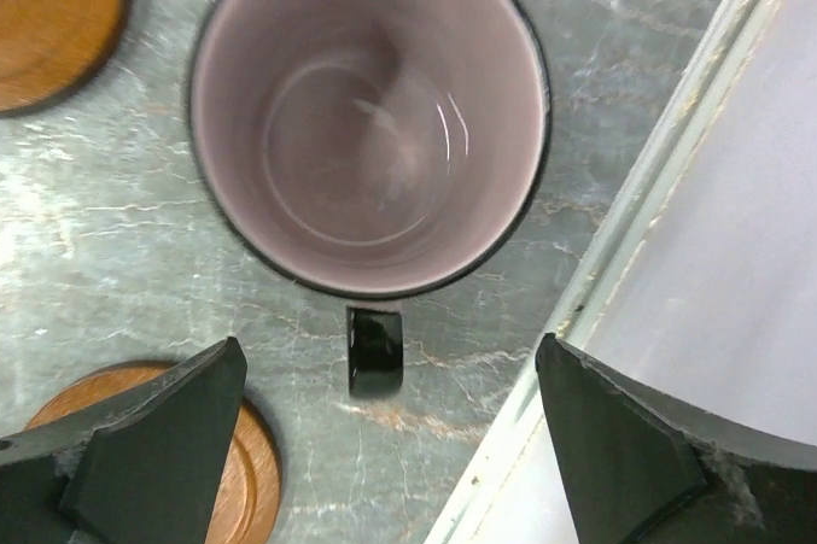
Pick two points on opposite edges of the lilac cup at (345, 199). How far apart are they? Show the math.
True span ≈ 7.8 cm
Opposite edges: (215, 199), (530, 199)
Span in pixels = 530 - 215 = 315 px
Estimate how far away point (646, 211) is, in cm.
27.3
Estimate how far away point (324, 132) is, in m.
0.207
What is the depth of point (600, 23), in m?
0.223
